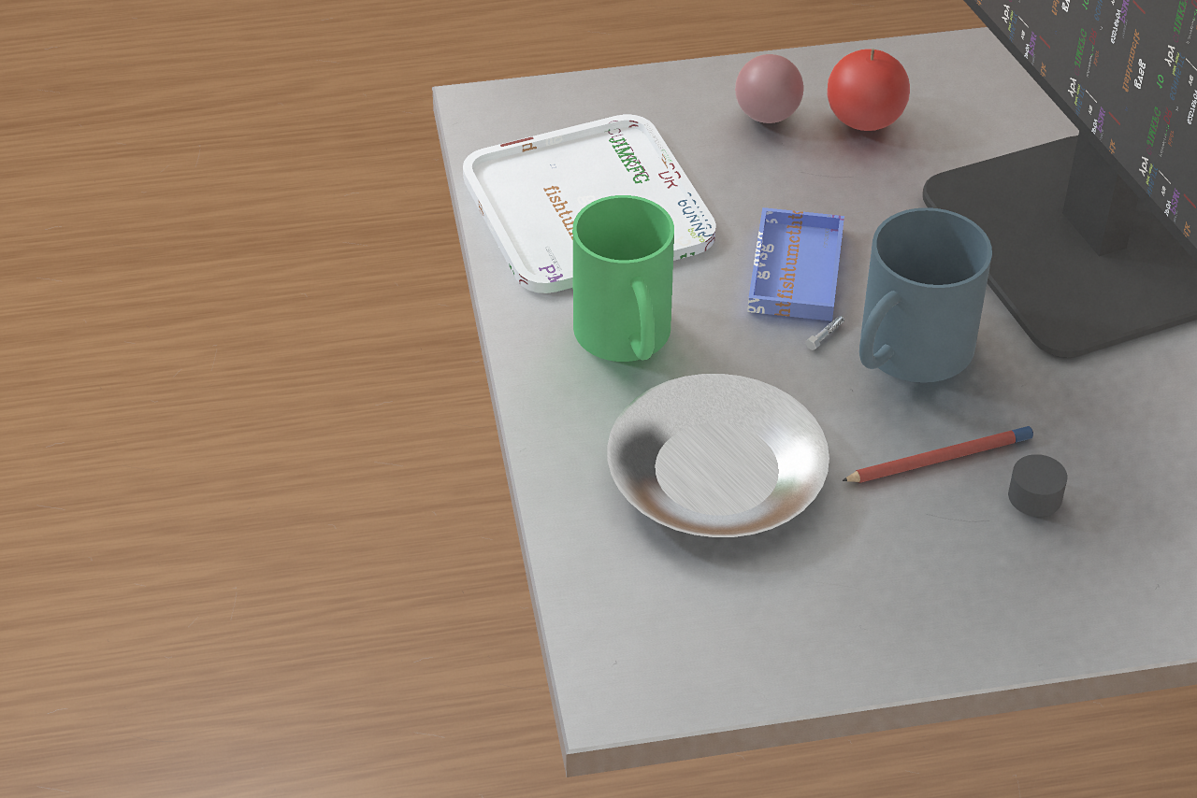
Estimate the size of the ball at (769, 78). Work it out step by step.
Physical size ≈ 5.6 cm
Endpoints: (769, 54), (769, 122)
Size in the image = 122 - 54 = 68 px
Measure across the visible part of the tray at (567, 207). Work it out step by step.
Physical size ≈ 16.8 cm
Endpoints: (489, 228), (685, 176)
Size in the image = √((685 - 489)² + (228 - 176)²) = 203 px
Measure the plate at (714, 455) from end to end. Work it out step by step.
Physical size ≈ 15.6 cm
Endpoints: (608, 455), (829, 455)
Size in the image = 829 - 608 = 221 px
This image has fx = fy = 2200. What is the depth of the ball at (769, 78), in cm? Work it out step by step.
Distance = focal length × physical size / size in the image = 2200 × 5.6 / 68 = 181.2 cm
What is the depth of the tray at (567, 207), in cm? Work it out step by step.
Distance = focal length × physical size / size in the image = 2200 × 16.8 / 203 = 182.1 cm
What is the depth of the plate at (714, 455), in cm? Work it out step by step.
Distance = focal length × physical size / size in the image = 2200 × 15.6 / 221 = 155.3 cm
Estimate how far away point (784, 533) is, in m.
1.525
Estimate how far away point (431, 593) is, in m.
2.427
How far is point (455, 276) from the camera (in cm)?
278.4
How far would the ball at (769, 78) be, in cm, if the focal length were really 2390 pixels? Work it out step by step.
Distance = focal length × physical size / size in the image = 2390 × 5.6 / 68 = 196.8 cm
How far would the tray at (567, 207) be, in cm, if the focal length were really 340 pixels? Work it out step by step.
Distance = focal length × physical size / size in the image = 340 × 16.8 / 203 = 28.1 cm
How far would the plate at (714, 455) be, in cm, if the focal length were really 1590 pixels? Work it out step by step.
Distance = focal length × physical size / size in the image = 1590 × 15.6 / 221 = 112.2 cm
